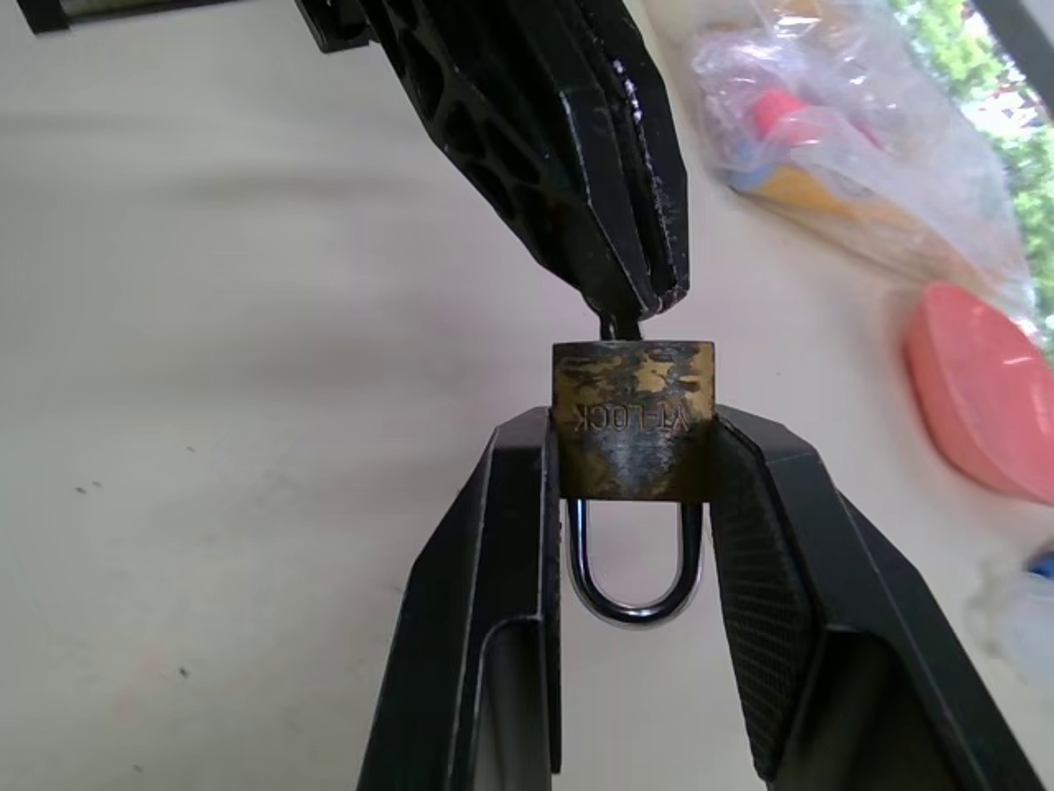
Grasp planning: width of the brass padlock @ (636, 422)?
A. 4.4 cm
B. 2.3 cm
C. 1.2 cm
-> B
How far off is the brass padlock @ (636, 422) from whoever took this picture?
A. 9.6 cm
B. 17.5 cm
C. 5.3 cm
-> A
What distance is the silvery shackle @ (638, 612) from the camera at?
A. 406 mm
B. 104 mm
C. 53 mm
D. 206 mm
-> B
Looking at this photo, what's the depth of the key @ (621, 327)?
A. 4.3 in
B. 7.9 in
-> A
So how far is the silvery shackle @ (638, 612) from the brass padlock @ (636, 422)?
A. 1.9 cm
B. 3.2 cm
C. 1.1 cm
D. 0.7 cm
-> B
